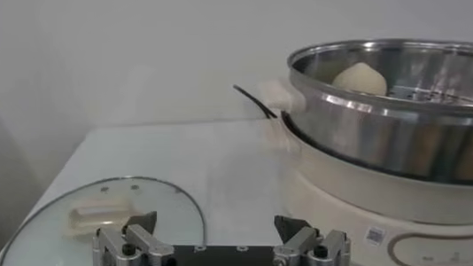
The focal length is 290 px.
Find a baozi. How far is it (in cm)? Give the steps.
Location: (365, 78)
Opposite edges: (338, 73), (385, 81)
Size in the image = √((385 - 338)² + (81 - 73)²) = 48 px
Real size ≈ 6.4 cm
Distance from the camera = focal length × real size / size in the image = 290 × 6.4 / 48 = 38.7 cm
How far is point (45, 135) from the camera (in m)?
0.758
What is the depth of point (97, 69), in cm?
67.6
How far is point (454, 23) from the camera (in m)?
0.617
